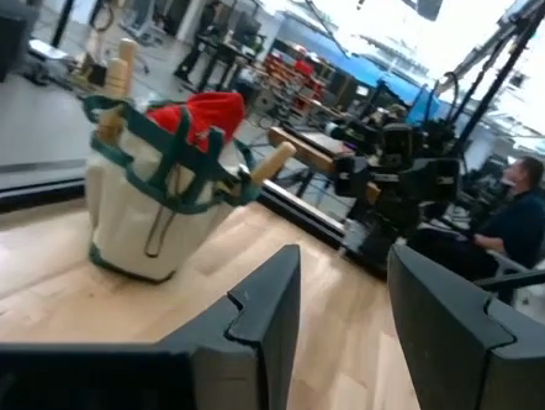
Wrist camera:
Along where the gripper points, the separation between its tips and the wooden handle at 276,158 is 313 millimetres.
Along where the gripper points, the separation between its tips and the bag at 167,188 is 242 millimetres.
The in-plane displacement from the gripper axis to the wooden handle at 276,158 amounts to 45 millimetres left and 47 millimetres down.
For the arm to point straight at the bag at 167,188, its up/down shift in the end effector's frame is 57 millimetres down.
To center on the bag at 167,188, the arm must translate left.
